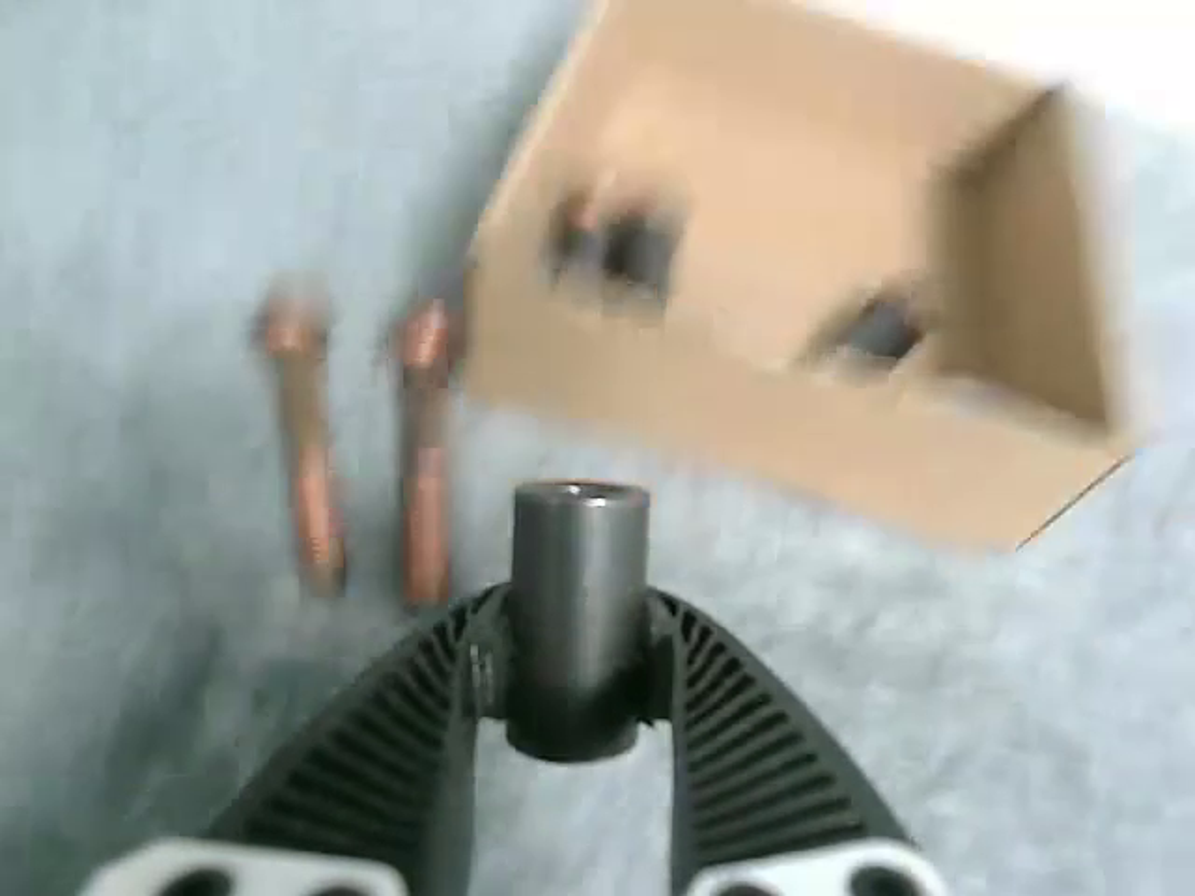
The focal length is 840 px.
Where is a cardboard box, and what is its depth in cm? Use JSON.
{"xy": [828, 157], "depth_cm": 31.6}
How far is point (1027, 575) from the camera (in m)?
0.23
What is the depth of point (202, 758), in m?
0.16
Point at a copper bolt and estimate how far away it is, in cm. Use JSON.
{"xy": [292, 318], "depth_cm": 22.7}
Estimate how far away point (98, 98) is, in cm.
26.6
